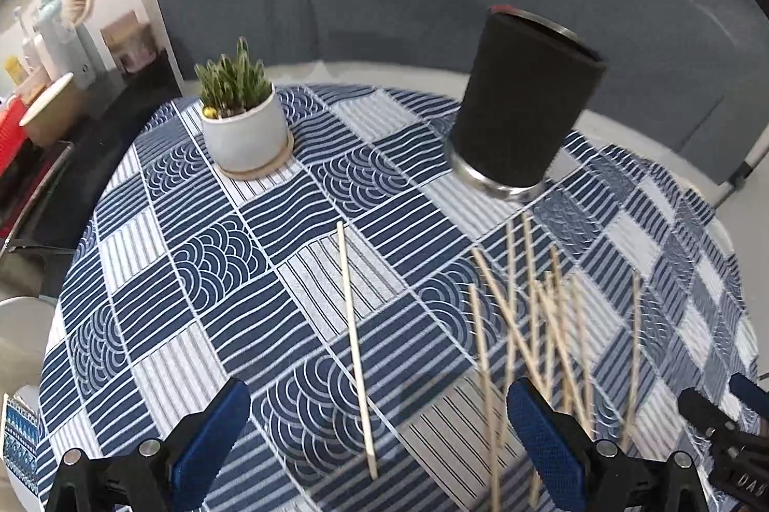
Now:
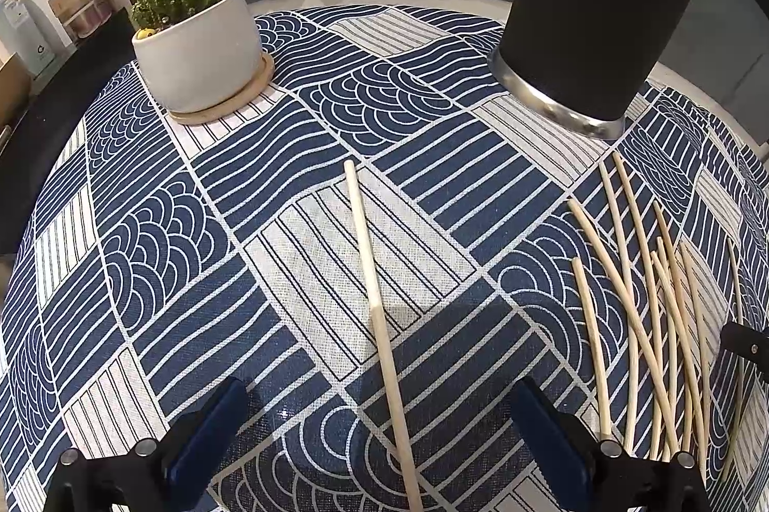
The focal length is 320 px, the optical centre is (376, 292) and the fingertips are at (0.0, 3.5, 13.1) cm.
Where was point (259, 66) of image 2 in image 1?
[284, 144]
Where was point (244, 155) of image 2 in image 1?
[275, 209]
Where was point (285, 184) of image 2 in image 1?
[301, 233]
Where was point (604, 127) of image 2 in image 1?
[524, 192]
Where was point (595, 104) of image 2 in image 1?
[513, 177]
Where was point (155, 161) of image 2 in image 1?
[210, 202]
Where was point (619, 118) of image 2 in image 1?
[537, 184]
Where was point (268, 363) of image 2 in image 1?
[288, 331]
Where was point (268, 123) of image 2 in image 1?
[290, 189]
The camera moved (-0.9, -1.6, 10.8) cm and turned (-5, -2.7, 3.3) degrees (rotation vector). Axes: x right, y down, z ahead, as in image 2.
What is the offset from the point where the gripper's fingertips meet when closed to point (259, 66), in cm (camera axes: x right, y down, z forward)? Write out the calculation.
In image 1: (284, 144)
Lens distortion: too large to triangulate
Estimated depth ≈ 15.9 cm
Right of the camera ≈ -7.6 cm
Down from the camera ≈ -14.7 cm
Offset = (right, down, depth) - fingertips = (-7.6, -14.7, 15.9) - (0.0, 3.5, 13.1) = (-7.6, -18.2, 2.8) cm
Is that point where the fingertips would close? no
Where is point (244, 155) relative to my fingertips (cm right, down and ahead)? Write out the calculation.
In image 1: (275, 209)
Lens distortion: too large to triangulate
Estimated depth ≈ 15.0 cm
Right of the camera ≈ -7.1 cm
Down from the camera ≈ -7.3 cm
Offset = (right, down, depth) - fingertips = (-7.1, -7.3, 15.0) - (0.0, 3.5, 13.1) = (-7.1, -10.8, 1.9) cm
Is that point where the fingertips would close? no
